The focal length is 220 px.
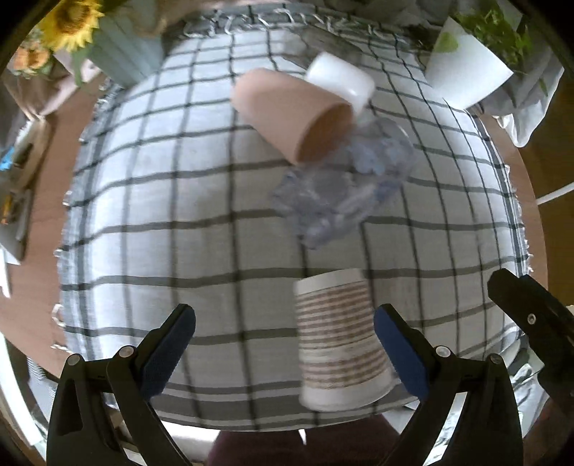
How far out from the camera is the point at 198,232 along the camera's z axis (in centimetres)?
19.2

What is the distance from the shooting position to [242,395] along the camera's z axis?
6.59 inches

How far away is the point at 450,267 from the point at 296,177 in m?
0.201

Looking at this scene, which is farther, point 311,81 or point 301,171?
point 311,81

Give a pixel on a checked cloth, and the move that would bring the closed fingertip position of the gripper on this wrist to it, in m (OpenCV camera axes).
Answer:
(161,200), offset (-0.123, -0.078, 0.064)

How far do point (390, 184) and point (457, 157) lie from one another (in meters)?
0.202

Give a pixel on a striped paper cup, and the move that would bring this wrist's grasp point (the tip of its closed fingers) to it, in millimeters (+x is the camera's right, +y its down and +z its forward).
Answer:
(341,340), offset (36, 26, -4)

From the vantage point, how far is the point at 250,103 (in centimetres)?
16.8

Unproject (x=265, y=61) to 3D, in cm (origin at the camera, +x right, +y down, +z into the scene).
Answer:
(-2.8, -26.5, 23.8)

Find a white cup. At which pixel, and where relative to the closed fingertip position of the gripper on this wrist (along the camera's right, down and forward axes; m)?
(341, 77), offset (0.056, -0.199, 0.036)

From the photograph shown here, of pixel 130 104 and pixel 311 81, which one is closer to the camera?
pixel 311 81

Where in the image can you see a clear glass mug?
(303, 46)

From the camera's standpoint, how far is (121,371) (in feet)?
0.166

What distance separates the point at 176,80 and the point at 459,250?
442 mm

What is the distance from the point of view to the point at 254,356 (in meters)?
0.175

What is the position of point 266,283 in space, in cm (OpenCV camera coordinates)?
(-1.5, 3.5, 18.7)

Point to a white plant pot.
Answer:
(466, 72)

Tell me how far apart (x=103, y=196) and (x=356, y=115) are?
0.299 meters

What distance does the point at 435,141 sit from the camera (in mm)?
229

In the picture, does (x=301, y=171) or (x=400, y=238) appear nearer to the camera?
(x=301, y=171)

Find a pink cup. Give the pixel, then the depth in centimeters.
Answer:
(292, 111), 14.4 centimeters

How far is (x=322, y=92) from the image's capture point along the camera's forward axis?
145 millimetres

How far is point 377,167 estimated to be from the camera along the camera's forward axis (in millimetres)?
139
